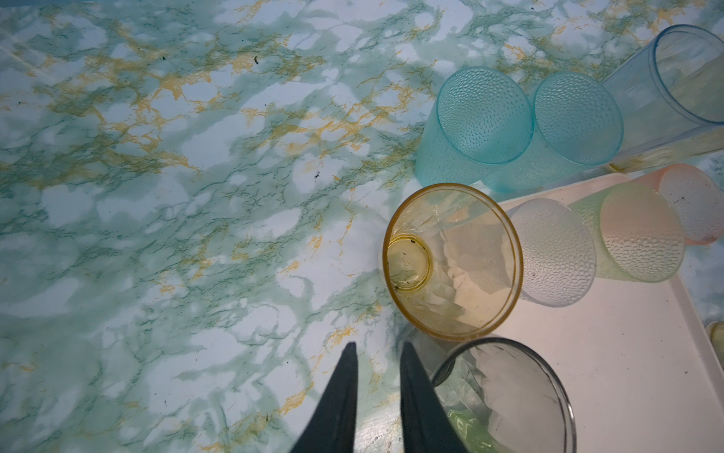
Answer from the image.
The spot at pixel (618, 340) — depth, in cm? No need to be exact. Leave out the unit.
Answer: 28
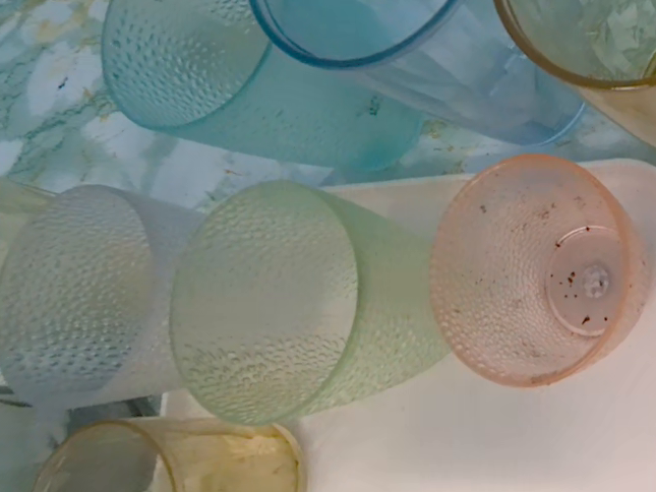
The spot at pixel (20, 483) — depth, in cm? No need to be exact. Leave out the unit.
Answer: 37
